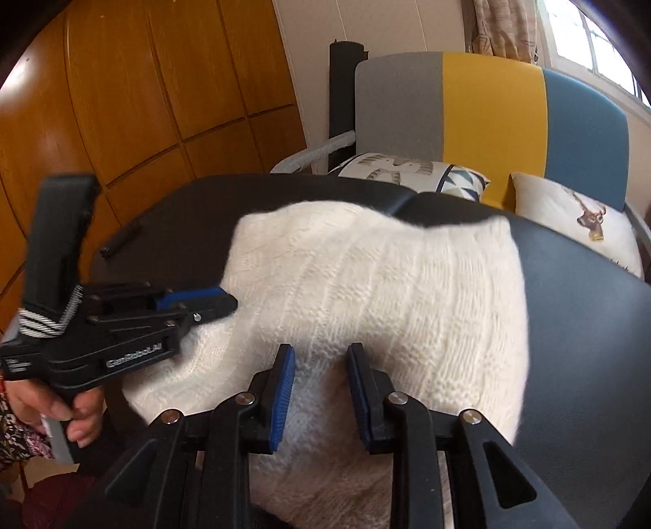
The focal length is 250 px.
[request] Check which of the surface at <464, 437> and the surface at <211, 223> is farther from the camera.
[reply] the surface at <211, 223>
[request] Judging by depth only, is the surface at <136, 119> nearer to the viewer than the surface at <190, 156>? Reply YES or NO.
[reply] YES
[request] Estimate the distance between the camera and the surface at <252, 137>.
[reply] 1091 mm
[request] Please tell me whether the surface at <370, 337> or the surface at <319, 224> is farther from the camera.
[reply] the surface at <319, 224>
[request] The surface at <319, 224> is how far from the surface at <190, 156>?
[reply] 1009 mm
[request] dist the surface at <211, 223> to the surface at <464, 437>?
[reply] 515 mm
